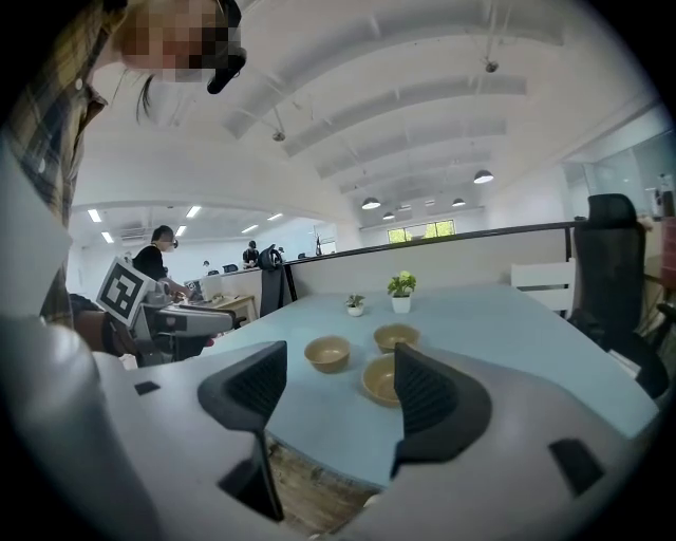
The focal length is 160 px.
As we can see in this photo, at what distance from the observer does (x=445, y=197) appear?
16.256 ft

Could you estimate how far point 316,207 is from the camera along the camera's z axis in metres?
4.742

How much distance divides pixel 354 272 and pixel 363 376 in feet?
2.397

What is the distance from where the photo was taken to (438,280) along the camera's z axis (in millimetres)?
744

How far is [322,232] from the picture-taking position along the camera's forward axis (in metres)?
5.874

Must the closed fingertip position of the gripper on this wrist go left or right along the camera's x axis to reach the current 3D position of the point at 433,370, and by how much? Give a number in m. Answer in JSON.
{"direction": "right", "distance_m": 0.046}

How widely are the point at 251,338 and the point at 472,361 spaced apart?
0.675 meters

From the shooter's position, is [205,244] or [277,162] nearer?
[277,162]

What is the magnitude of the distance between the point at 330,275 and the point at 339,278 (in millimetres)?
71

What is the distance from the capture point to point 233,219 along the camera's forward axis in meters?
4.649

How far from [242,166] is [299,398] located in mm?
3821

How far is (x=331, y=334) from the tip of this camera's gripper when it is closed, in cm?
43.9

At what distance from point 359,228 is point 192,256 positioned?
6190 millimetres

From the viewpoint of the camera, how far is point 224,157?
228.3 centimetres

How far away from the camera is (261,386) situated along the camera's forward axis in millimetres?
61

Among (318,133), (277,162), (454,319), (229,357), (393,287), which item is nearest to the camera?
(229,357)

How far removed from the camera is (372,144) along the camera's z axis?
3.595 m

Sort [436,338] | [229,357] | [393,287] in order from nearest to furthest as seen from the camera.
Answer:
1. [229,357]
2. [436,338]
3. [393,287]

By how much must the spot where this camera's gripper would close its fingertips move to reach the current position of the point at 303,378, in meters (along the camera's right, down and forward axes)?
(-0.075, 0.209, 0.207)

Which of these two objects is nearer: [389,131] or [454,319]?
[454,319]

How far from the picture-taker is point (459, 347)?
0.996 feet

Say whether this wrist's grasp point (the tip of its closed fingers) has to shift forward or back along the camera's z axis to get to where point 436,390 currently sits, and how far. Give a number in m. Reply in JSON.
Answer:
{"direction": "back", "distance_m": 0.059}

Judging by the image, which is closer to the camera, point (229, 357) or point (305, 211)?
point (229, 357)

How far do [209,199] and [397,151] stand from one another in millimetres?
4634

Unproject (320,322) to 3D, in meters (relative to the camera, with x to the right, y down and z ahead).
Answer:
(-0.076, 0.235, 0.614)

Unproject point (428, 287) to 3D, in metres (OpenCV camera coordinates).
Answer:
(0.472, 0.124, 0.773)

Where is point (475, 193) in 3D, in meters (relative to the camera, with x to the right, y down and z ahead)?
(4.913, -2.546, 4.372)
